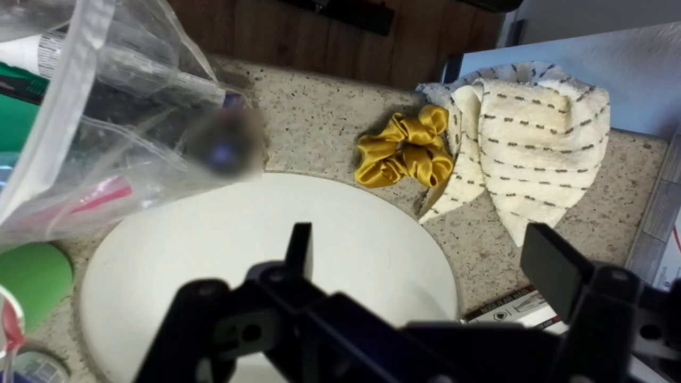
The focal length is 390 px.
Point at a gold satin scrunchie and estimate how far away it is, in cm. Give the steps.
Pixel: (422, 160)
Edges: (358, 147), (444, 146)
Size in pixels = √((444 - 358)² + (147 - 146)²) = 86 px
Actual size ≈ 8.5 cm
Depth = focal length · actual size / size in pixels = 390 · 8.5 / 86 = 38.5 cm
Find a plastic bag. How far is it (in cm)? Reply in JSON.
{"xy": [145, 134], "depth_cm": 22.1}
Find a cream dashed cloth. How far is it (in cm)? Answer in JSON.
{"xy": [528, 128], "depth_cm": 36.3}
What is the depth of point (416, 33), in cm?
120.4
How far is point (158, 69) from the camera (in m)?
0.31
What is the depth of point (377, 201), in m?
0.41
